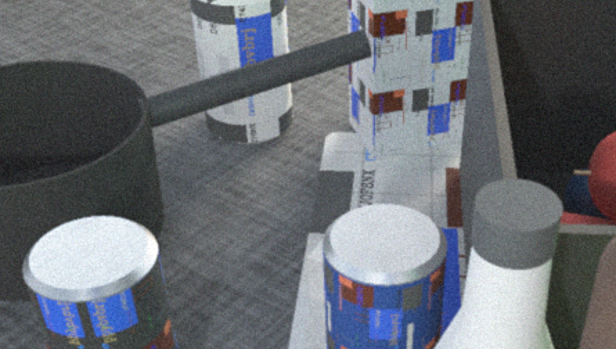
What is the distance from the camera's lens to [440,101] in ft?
2.329

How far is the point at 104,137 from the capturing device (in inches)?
27.75

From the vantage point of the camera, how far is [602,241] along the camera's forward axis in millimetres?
363

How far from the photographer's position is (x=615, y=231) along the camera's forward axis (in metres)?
0.362

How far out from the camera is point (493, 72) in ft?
1.593

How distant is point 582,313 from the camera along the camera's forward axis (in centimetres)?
38.9

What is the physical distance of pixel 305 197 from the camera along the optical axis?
682mm

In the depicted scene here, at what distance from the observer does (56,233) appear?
457 mm
